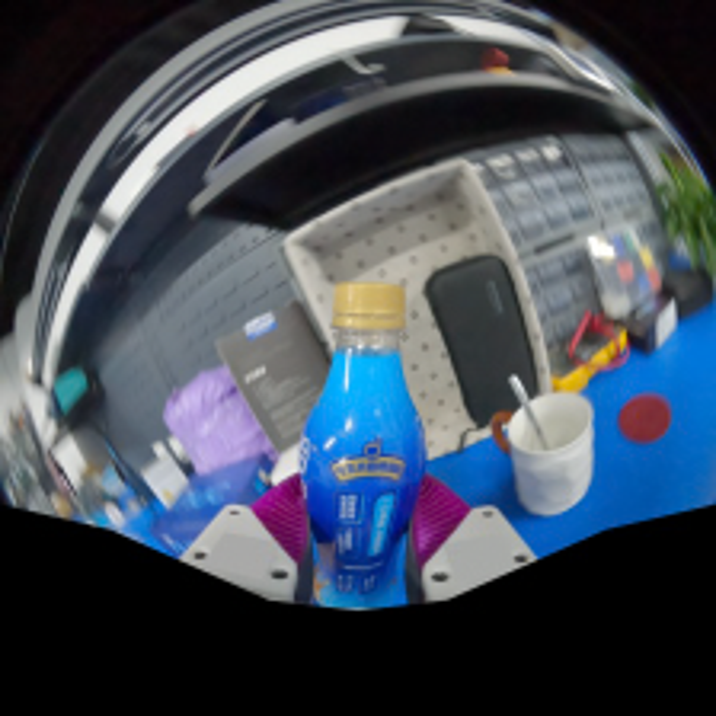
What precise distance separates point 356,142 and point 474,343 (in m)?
0.311

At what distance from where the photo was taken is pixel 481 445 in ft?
1.119

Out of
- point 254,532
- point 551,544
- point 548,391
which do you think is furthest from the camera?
point 548,391

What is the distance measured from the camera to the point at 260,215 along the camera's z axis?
41.3cm

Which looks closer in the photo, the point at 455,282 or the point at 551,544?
the point at 551,544

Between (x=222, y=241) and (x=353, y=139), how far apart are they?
441mm

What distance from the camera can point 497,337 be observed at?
12.25 inches

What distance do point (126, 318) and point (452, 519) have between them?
3.436 feet

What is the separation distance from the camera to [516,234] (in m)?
0.356

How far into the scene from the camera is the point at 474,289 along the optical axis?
0.297 meters

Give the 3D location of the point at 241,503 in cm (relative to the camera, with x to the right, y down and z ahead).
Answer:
(-14.6, 18.2, 28.7)

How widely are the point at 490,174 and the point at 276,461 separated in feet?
1.896

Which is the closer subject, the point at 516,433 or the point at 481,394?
the point at 516,433

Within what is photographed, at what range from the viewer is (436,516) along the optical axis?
0.311 ft

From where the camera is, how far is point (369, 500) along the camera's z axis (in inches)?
3.66

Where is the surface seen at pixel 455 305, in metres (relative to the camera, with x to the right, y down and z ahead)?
(0.110, -0.059, 0.306)

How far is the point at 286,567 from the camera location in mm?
63
